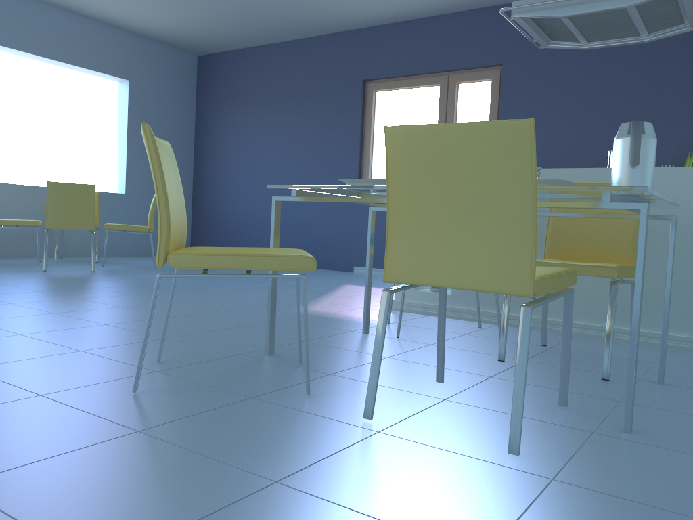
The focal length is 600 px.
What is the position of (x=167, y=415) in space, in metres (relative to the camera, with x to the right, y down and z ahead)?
(-0.42, 0.36, 1.40)

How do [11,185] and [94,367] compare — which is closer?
[94,367]

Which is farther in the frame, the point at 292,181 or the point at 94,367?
the point at 292,181

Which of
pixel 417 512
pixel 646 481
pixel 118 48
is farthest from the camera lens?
pixel 118 48

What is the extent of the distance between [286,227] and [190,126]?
1.97 metres

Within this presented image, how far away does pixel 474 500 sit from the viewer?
1.04m

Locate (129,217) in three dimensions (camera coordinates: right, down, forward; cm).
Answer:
(-247, -49, 685)

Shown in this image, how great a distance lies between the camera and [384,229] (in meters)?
6.02

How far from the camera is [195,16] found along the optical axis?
604cm

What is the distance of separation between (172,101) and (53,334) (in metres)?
5.51

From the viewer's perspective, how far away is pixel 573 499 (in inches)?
41.8

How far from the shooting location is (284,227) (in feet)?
22.1

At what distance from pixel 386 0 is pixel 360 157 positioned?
153 cm

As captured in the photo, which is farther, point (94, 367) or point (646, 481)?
point (94, 367)

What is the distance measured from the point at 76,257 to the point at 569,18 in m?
5.29

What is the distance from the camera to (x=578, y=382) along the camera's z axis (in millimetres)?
1929

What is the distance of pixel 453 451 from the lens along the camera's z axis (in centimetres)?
126

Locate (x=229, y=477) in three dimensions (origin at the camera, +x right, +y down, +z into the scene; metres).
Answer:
(-0.21, 0.39, 1.08)

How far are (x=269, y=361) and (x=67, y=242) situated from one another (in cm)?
504

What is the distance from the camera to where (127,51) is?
667 cm

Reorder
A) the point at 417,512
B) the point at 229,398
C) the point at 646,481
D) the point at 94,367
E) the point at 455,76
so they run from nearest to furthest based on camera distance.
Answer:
1. the point at 417,512
2. the point at 646,481
3. the point at 229,398
4. the point at 94,367
5. the point at 455,76

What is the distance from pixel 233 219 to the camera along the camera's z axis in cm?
719

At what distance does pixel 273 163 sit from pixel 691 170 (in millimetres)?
4875
